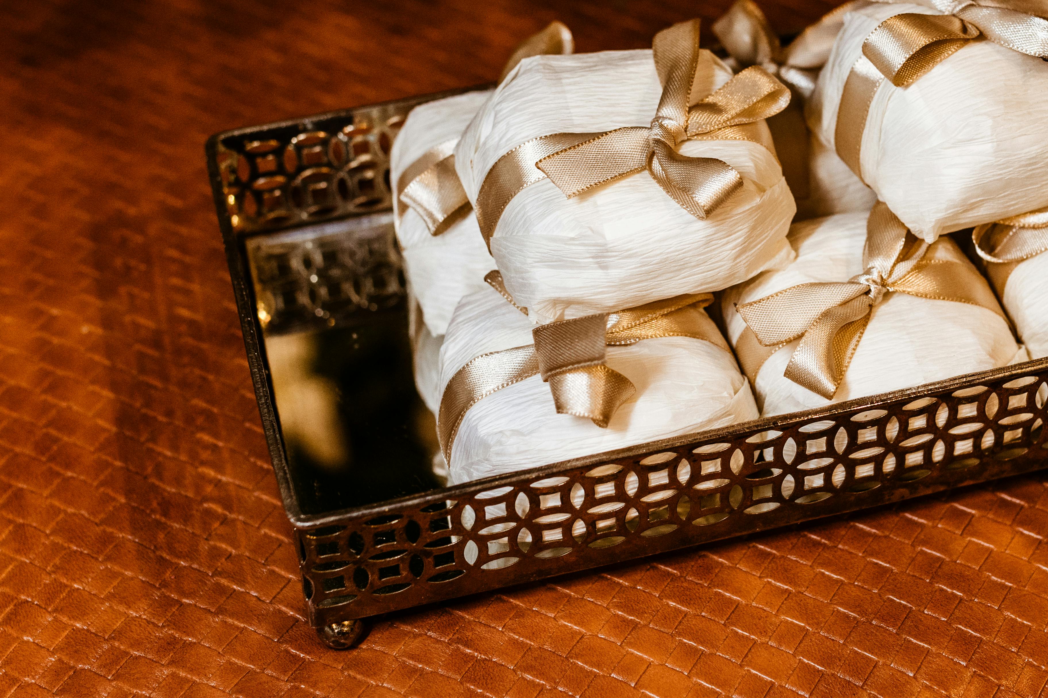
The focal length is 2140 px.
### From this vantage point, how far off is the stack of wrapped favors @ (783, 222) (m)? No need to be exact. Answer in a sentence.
It's roughly 0.52 meters from the lens.

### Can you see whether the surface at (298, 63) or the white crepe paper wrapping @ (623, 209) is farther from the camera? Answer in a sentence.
The surface at (298, 63), it's more distant.

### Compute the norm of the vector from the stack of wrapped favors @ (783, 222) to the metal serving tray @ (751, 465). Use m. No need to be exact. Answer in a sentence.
It's about 0.06 meters.

